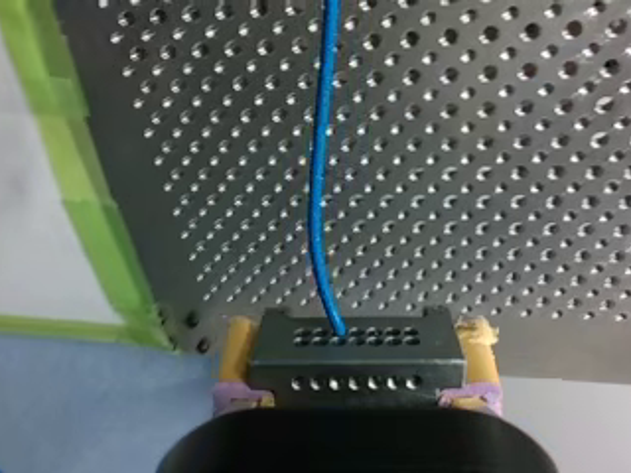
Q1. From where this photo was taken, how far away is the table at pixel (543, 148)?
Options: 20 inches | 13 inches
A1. 13 inches

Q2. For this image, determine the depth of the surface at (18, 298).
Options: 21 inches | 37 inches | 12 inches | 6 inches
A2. 21 inches

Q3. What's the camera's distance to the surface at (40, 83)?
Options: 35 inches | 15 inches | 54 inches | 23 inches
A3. 15 inches

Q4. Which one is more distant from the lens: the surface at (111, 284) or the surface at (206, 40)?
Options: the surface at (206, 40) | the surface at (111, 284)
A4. the surface at (111, 284)

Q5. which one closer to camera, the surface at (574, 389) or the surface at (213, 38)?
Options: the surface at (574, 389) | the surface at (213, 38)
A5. the surface at (213, 38)

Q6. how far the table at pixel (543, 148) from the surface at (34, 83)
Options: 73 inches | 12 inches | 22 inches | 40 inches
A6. 12 inches

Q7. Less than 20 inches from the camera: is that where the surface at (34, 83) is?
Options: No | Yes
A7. Yes

